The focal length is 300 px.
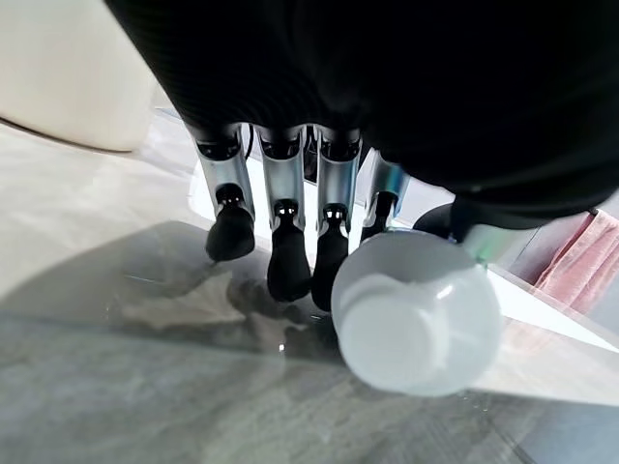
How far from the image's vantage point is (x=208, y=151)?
110 millimetres

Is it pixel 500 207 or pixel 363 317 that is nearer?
pixel 500 207

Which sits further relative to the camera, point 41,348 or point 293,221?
point 293,221

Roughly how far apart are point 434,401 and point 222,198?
13.5 centimetres

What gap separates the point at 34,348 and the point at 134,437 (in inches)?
1.52

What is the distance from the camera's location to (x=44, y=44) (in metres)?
0.133

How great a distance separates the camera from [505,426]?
158mm

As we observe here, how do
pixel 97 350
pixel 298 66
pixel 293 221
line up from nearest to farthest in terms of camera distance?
pixel 298 66, pixel 97 350, pixel 293 221

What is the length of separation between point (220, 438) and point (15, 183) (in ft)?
0.458

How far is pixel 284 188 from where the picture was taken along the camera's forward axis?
0.419 ft

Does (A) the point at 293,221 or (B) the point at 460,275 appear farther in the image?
(A) the point at 293,221

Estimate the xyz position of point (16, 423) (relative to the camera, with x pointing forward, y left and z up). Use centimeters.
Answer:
(6.8, 6.9, -4.0)

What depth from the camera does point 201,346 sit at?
0.110 m

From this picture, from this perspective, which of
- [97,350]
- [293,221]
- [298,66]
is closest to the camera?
[298,66]

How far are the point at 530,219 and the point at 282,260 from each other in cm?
9.0

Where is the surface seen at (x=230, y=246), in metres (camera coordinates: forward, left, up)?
(0.123, 0.035, 0.002)

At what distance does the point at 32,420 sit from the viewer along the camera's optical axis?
0.070 metres

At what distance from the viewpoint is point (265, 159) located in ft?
0.394

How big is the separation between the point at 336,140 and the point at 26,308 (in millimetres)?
118

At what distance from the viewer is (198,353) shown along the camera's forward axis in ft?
0.352

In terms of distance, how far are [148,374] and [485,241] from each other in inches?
4.72

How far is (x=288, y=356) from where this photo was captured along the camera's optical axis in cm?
12.7

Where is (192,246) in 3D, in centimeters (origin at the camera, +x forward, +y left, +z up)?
(15.7, 6.4, 0.2)
